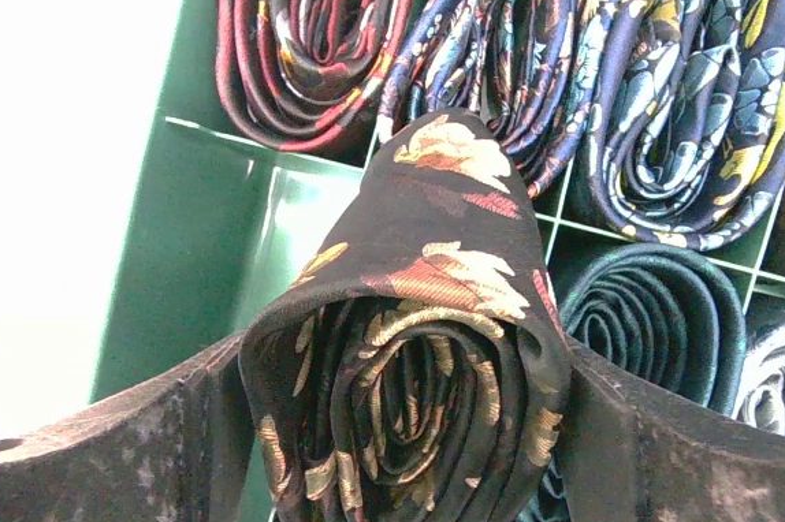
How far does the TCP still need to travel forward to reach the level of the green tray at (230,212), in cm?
Approx. 7.2 cm.
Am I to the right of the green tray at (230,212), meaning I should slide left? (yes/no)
Yes
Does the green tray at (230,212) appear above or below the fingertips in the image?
Above.
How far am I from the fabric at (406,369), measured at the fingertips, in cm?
Roughly 1.6 cm.
